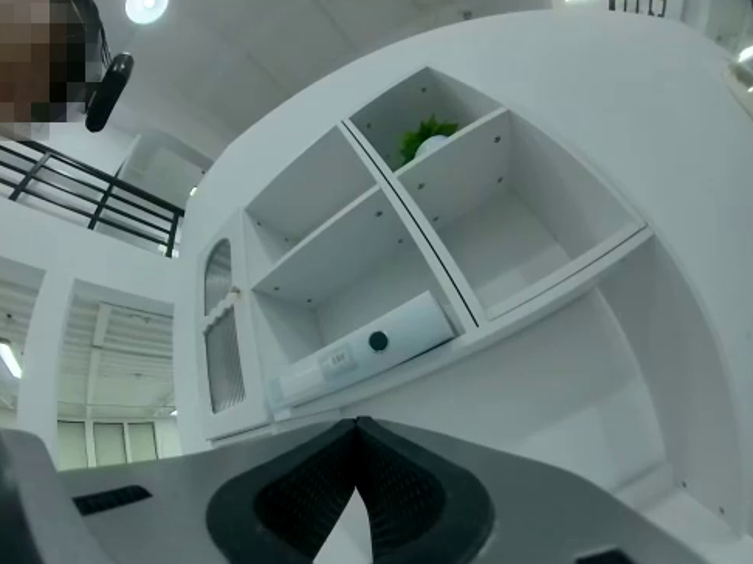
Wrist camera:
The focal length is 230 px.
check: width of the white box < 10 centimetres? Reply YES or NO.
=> YES
